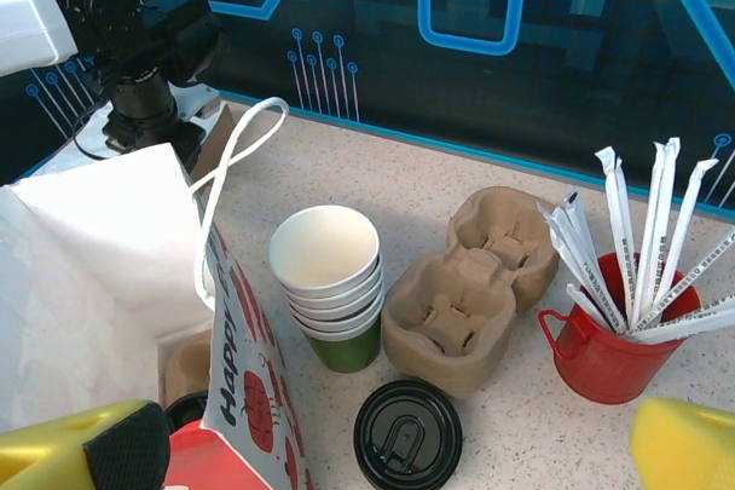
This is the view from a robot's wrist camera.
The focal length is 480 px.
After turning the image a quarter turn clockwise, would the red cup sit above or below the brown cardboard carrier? Below.
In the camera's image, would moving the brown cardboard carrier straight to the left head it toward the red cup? No.
